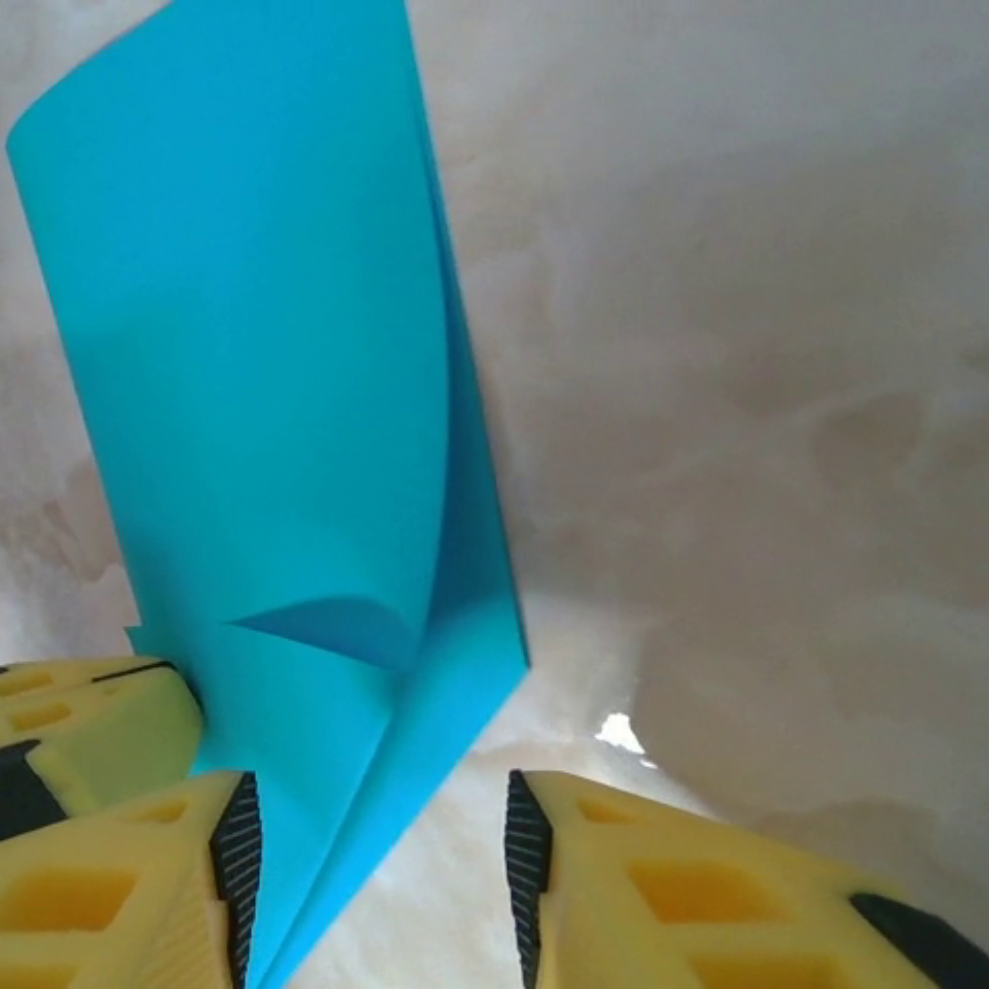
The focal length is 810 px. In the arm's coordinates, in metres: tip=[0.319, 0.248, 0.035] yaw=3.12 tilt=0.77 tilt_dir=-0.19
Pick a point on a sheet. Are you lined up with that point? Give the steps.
Sheet: at (256, 371)
Spot straight below the gripper: (509, 720)
Error right in the picture ≈ -0.049 m
Error up in the picture ≈ 0.042 m
Picture right, in the arm's axes = (cos(yaw), sin(yaw)) = (cos(3.12), sin(3.12)) = (-1.000, 0.022)
Picture up, in the arm's axes = (-sin(yaw), cos(yaw)) = (-0.022, -1.000)
Move = error right * picture right + error up * picture up = -0.049 * (-1.000, 0.022) + 0.042 * (-0.022, -1.000) = (0.048, -0.043) m
Goal = tip + move = (0.319, 0.248) + (0.048, -0.043) = (0.367, 0.205) m
Distance to move = sqrt(0.048^2 + (-0.043)^2) = 0.064 m
Lined up (within 0.02 m)? 0.064 >= 0.02, so no
